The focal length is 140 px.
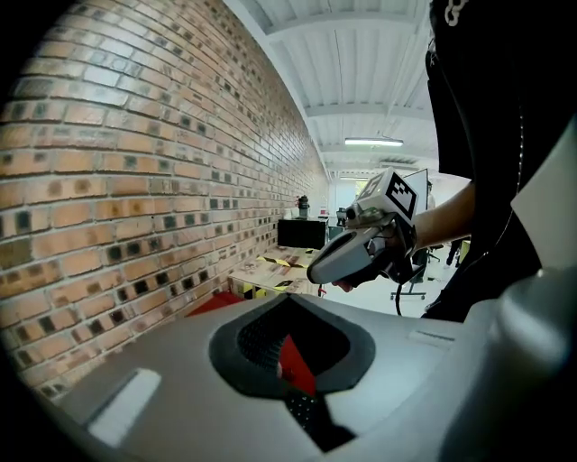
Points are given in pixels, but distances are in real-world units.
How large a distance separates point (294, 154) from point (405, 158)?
190.44 inches

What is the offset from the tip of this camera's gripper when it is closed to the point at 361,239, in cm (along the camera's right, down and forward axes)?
(8.0, -3.9, 4.2)

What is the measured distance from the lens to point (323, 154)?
4.021 metres

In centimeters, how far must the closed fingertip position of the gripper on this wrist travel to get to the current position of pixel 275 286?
51.6

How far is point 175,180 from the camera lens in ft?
1.215

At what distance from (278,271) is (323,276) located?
0.629 m

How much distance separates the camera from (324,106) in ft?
6.162

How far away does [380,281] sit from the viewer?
1.960 meters

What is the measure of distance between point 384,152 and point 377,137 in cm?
80.9

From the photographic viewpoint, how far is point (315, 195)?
3.050m

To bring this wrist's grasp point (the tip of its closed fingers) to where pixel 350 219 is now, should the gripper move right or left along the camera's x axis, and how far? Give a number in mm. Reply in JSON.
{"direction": "right", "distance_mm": 93}

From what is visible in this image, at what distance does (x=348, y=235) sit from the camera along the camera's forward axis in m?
0.193

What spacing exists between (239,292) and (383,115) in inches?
130.00

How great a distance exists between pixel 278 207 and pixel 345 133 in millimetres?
3008

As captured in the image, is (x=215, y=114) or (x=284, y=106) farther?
(x=284, y=106)

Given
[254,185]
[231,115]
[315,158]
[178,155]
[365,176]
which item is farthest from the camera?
[365,176]

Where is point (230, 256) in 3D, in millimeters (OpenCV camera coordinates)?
(-303, 152, 665)

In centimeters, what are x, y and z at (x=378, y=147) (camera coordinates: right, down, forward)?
(256.3, -229.9, 316.5)

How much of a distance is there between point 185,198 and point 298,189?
145.7cm

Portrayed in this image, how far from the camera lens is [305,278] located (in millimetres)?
664

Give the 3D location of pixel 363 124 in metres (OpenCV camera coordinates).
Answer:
(1.605, -2.201, 2.292)

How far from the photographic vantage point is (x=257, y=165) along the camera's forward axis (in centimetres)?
82.6

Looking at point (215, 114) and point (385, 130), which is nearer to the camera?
point (215, 114)

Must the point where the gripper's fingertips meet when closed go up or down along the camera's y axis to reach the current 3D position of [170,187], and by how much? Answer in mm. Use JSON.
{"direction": "up", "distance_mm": 187}

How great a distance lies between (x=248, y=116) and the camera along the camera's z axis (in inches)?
26.04

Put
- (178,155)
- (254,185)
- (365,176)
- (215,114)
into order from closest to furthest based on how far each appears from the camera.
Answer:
(178,155) → (215,114) → (254,185) → (365,176)

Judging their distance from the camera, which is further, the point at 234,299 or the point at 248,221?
the point at 248,221
